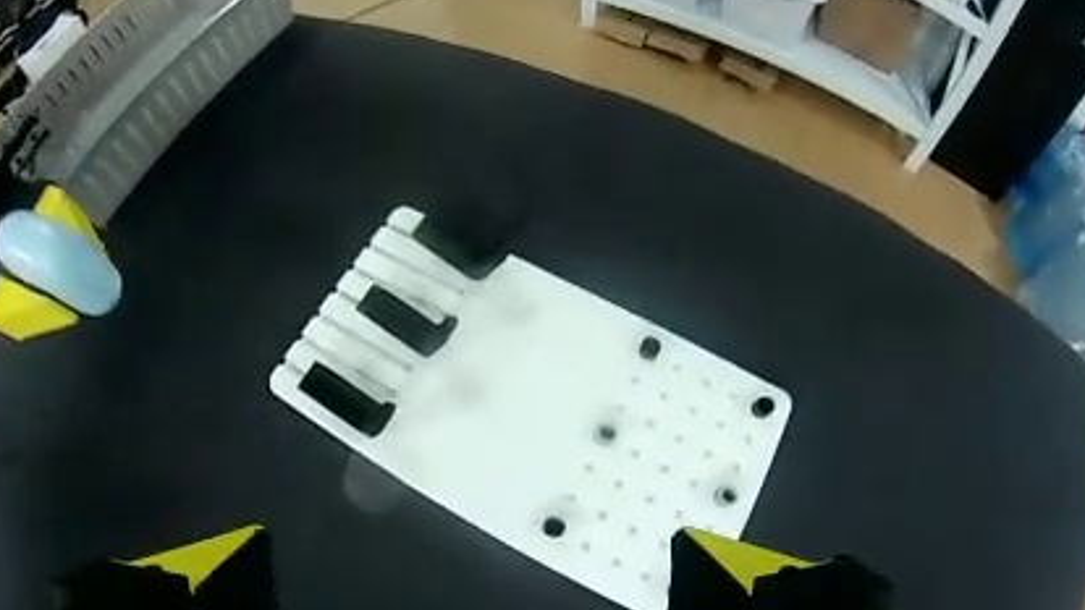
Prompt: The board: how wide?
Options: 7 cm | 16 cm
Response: 16 cm

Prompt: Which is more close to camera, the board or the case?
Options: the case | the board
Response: the case

